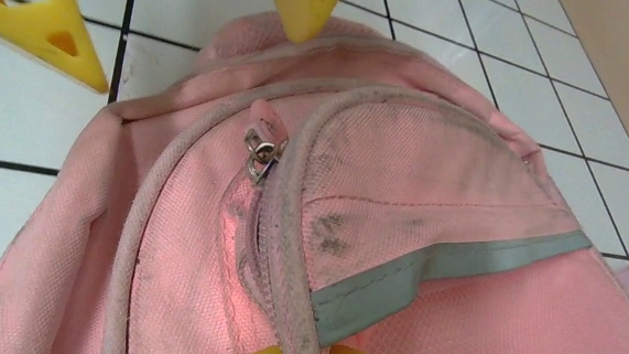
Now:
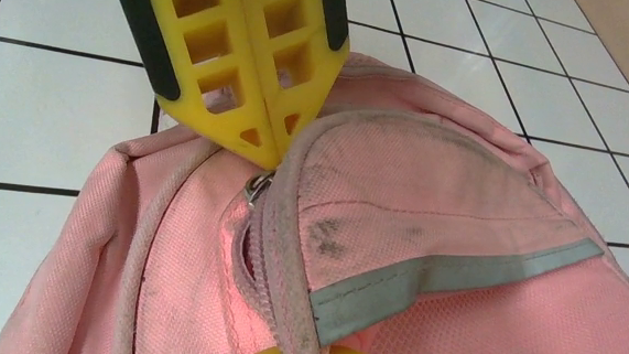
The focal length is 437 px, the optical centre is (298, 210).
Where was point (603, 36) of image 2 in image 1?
[583, 40]
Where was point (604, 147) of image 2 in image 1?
[579, 152]
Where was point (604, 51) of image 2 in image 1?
[584, 55]
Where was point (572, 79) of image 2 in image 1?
[552, 81]
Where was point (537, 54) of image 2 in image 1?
[520, 51]
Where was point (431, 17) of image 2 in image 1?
[419, 2]
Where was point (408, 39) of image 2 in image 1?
[394, 23]
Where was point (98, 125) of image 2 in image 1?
[46, 88]
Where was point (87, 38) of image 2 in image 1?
out of view
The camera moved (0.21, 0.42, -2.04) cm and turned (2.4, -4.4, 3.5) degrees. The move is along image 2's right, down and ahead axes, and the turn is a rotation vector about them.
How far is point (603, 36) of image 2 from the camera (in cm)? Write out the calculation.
Same point in image 1: (583, 40)
Lens distortion: small
Corrected for the turn = (583, 40) rotated by (-2.4, 4.4, -3.5) degrees = (617, 34)
Disparity in x = 617 - 603 = 14 px
Pixels from centre = 617 - 298 = 319 px
Depth = (focal length · move right - pixels from centre · move ahead) / disparity = (437 · 0.21 - 319 · (-2.04)) / 14 = (91.77 - (-650.76)) / 14 = 742.53 / 14 = 53.0 cm
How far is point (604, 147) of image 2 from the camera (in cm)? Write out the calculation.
Same point in image 1: (579, 152)
Lens distortion: small
Corrected for the turn = (579, 152) rotated by (-2.4, 4.4, -3.5) degrees = (623, 149)
Disparity in x = 623 - 604 = 19 px
Pixels from centre = 623 - 298 = 325 px
Depth = (focal length · move right - pixels from centre · move ahead) / disparity = (437 · 0.21 - 325 · (-2.04)) / 19 = (91.77 - (-663)) / 19 = 754.77 / 19 = 39.7 cm
